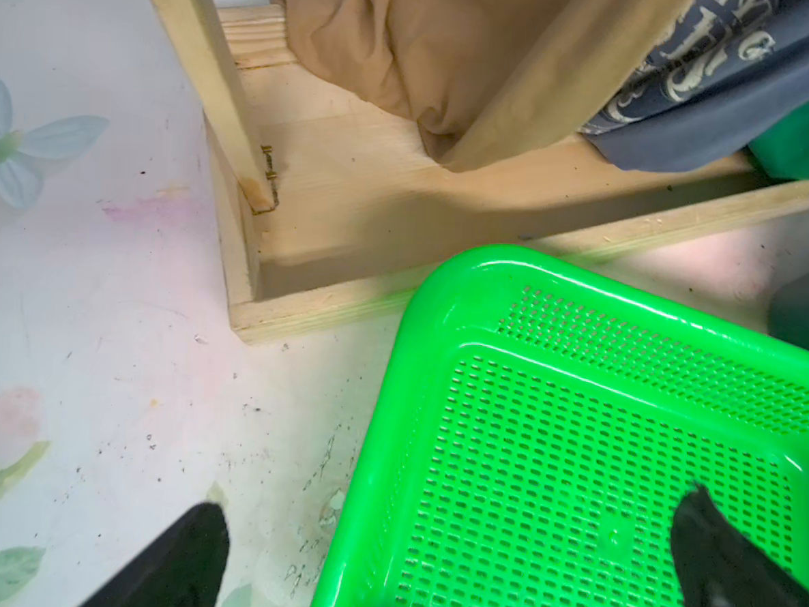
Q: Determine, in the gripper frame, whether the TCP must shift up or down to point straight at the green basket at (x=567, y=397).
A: down
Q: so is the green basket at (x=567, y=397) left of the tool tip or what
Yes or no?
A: no
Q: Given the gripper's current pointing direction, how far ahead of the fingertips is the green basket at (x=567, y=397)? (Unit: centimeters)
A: 20 centimeters
